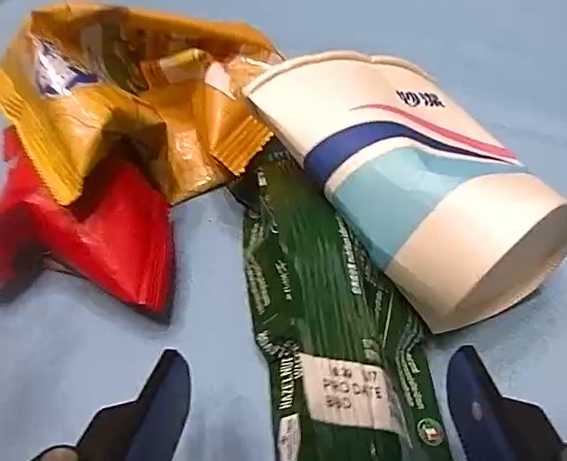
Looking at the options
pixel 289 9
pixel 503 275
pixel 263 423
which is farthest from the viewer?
pixel 289 9

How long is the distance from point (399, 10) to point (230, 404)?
23.3cm

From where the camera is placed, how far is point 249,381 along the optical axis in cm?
15.0

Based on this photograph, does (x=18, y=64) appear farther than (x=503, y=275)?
Yes

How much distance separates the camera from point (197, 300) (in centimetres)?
17.0

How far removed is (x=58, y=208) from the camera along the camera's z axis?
0.153 meters

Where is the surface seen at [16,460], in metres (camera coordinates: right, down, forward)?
(-0.088, 0.074, 0.139)

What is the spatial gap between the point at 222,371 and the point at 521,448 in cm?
9.8

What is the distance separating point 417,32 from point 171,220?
166 mm

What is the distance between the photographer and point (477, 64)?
23.4 cm

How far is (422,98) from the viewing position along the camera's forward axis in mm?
151

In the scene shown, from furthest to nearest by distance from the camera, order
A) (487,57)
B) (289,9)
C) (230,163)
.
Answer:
(289,9) → (487,57) → (230,163)

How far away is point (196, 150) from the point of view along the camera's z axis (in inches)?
7.48

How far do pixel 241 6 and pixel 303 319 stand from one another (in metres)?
0.238

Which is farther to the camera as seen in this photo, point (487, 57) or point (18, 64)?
point (487, 57)

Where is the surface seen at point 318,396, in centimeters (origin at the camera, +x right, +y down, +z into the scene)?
(0.7, 3.4, 10.1)

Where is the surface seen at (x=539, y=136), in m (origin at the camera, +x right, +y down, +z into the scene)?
(0.109, -0.040, 0.198)

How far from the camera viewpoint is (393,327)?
0.407ft

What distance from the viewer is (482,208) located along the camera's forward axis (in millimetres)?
114

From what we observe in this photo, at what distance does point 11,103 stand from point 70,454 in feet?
0.513

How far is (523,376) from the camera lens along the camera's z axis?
0.138m

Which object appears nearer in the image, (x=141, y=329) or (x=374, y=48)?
(x=141, y=329)

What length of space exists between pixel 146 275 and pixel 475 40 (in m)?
0.205
